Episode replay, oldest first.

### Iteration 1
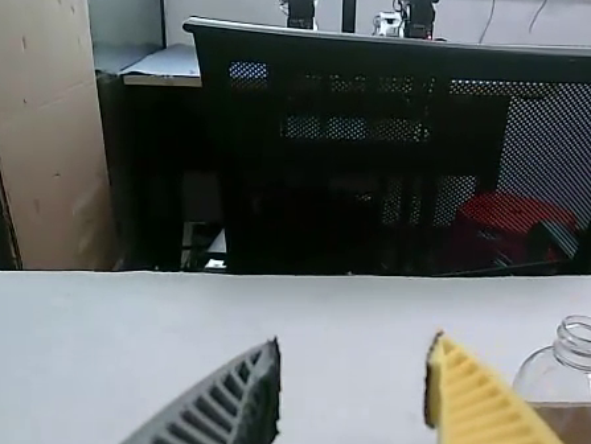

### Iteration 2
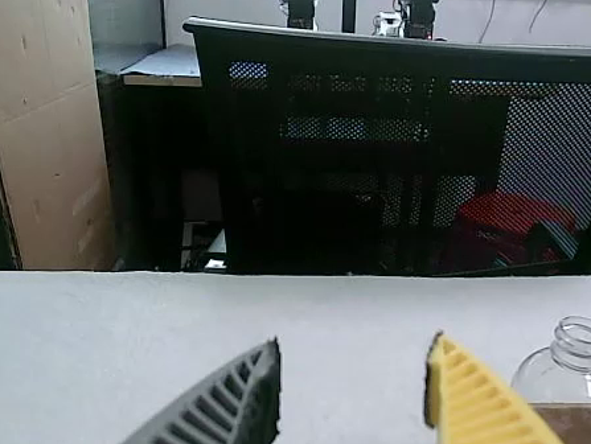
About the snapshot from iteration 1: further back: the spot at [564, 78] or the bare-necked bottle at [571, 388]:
The spot at [564, 78]
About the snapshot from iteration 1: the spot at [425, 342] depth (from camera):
399 millimeters
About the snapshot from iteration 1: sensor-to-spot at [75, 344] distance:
397 millimeters
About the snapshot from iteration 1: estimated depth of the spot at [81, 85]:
1267 millimeters
